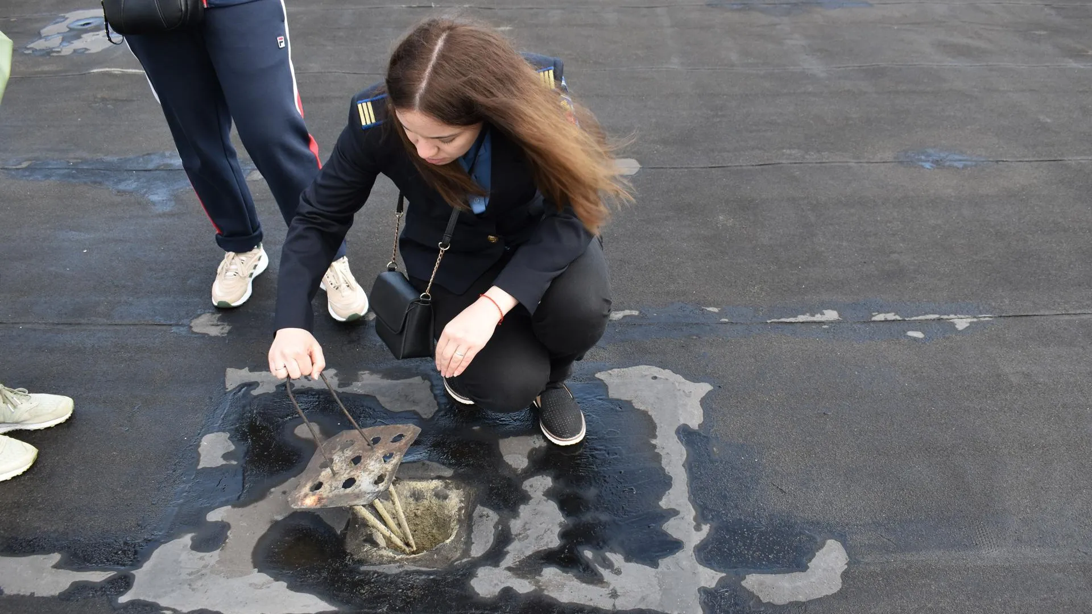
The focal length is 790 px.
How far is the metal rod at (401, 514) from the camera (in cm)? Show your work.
Endpoints: (389, 484), (413, 550)
Physical span ≈ 16.5 cm
Span in pixels = √((413 − 389)² + (550 − 484)²) = 70 px
Depth = focal length × physical span ÷ span in pixels = 790 × 16.5 ÷ 70 = 186.2 cm
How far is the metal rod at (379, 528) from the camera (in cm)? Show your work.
Endpoints: (355, 505), (409, 553)
Physical span ≈ 16.8 cm
Span in pixels = √((409 − 355)² + (553 − 505)²) = 72 px
Depth = focal length × physical span ÷ span in pixels = 790 × 16.8 ÷ 72 = 184.3 cm
